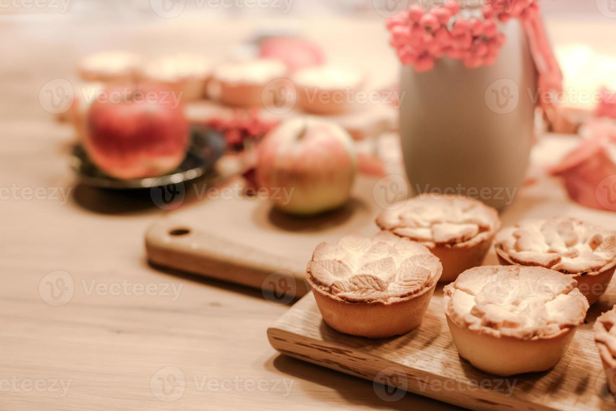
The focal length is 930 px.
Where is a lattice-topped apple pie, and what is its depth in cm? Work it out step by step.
Pixel: (373, 284)
Edge pixels: (310, 284), (436, 283)
Apparent span = sqrt((436 - 310)**2 + (284 - 283)**2) = 126 px
True span ~ 6.9 cm
Depth = focal length * true span / apparent span = 930 * 6.9 / 126 = 50.9 cm
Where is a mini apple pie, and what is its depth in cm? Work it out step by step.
Pixel: (512, 317)
Edge pixels: (447, 317), (585, 316)
Apparent span = sqrt((585 - 447)**2 + (317 - 316)**2) = 138 px
True span ~ 7.2 cm
Depth = focal length * true span / apparent span = 930 * 7.2 / 138 = 48.5 cm
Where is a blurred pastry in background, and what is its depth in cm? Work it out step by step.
Pixel: (246, 82)
Edge pixels: (208, 92), (286, 71)
Apparent span = sqrt((286 - 208)**2 + (92 - 71)**2) = 81 px
True span ~ 7.6 cm
Depth = focal length * true span / apparent span = 930 * 7.6 / 81 = 87.3 cm
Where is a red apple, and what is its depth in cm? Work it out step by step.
Pixel: (306, 165)
Edge pixels: (256, 166), (356, 165)
Apparent span = sqrt((356 - 256)**2 + (166 - 165)**2) = 100 px
True span ~ 7.1 cm
Depth = focal length * true span / apparent span = 930 * 7.1 / 100 = 66.0 cm
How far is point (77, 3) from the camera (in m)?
1.057
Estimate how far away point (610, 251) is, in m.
0.528
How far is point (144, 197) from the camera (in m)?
0.716
